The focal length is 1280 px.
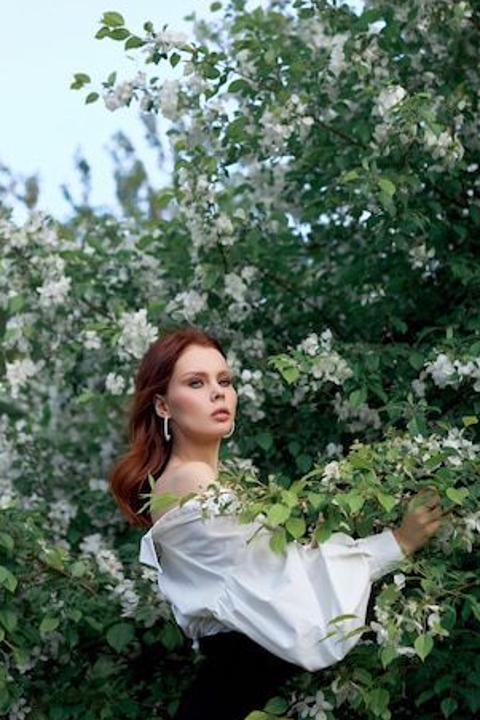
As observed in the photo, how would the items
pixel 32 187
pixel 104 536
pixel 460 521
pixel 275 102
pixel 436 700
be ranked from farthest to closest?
pixel 32 187, pixel 104 536, pixel 275 102, pixel 436 700, pixel 460 521

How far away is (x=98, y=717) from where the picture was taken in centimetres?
404

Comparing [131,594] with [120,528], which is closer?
[131,594]

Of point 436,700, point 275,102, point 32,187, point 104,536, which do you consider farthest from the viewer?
point 32,187

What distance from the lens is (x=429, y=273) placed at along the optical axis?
402 centimetres

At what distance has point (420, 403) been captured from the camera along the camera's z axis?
3.12m

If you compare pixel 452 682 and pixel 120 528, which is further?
pixel 120 528

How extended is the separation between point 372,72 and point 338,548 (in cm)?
188

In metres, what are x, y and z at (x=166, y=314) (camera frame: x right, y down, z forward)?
(-0.24, -0.15, 4.11)

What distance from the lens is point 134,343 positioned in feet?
12.2

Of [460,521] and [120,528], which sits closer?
[460,521]

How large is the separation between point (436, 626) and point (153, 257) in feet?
6.98

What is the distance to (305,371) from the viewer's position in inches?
139

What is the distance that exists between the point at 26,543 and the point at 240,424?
2.42 ft

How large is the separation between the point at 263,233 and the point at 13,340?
0.89m

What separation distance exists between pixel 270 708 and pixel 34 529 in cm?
115

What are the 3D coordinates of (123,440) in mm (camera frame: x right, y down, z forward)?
(-455, 315, 5027)

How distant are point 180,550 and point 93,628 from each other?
103cm

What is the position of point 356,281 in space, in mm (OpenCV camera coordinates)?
(358, -243, 3914)

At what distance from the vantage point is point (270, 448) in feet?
12.7

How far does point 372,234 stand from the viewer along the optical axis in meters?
3.90

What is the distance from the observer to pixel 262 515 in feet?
8.70

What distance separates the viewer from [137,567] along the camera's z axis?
368 centimetres
